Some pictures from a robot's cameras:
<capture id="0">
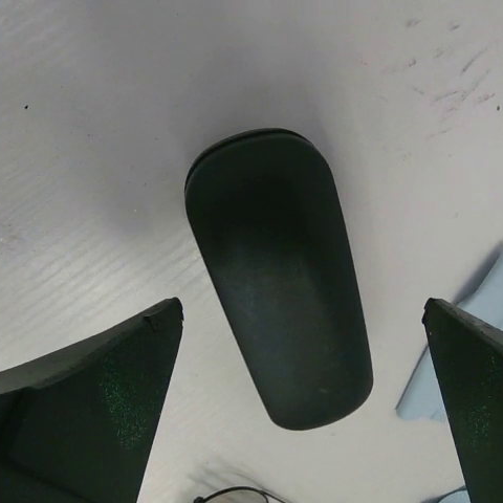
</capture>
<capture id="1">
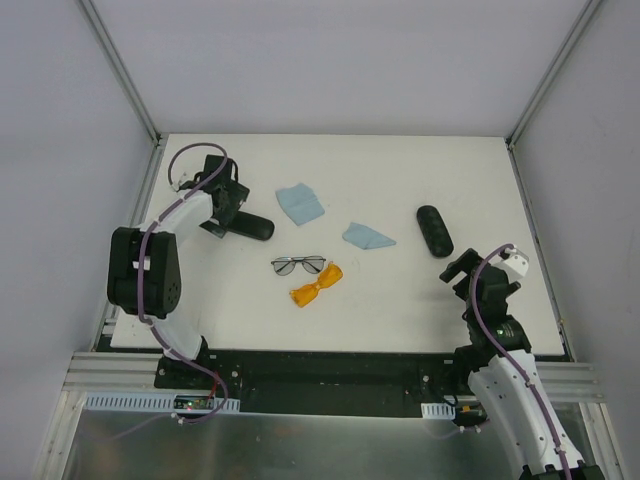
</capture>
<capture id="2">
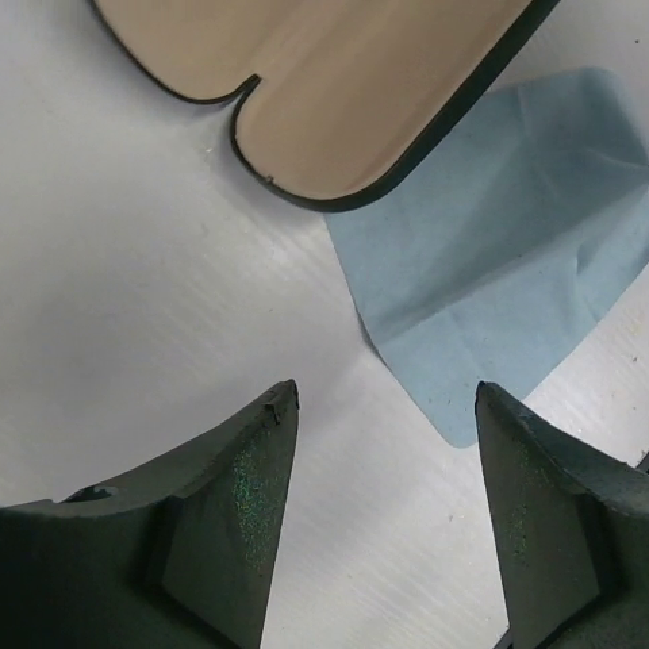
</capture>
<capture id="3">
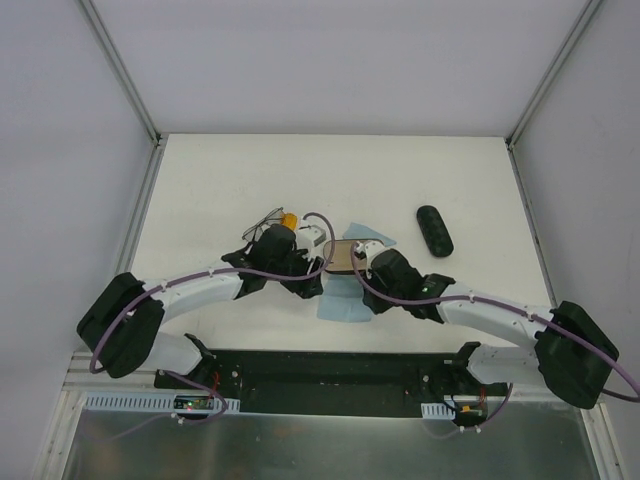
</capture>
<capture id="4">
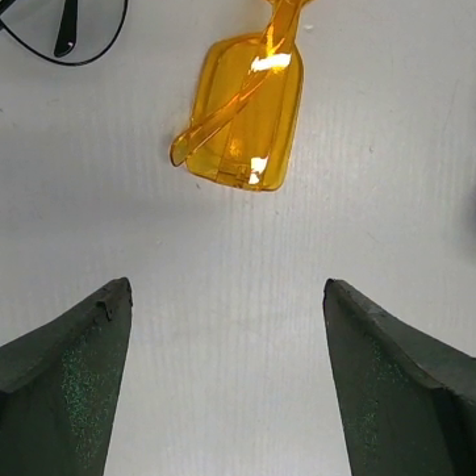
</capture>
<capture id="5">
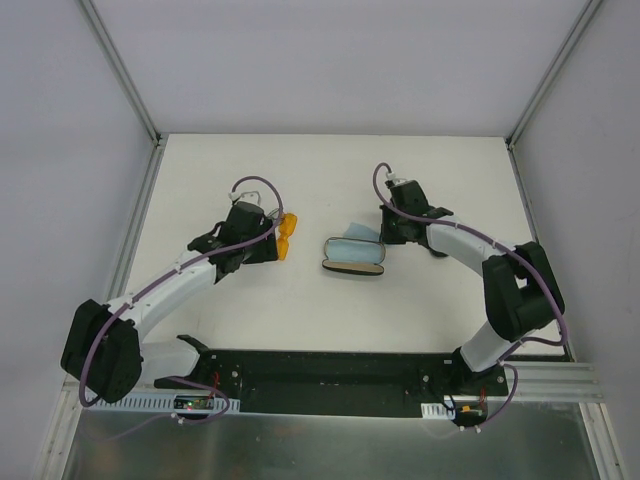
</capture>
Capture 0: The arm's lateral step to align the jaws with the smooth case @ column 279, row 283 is 1 cm left.
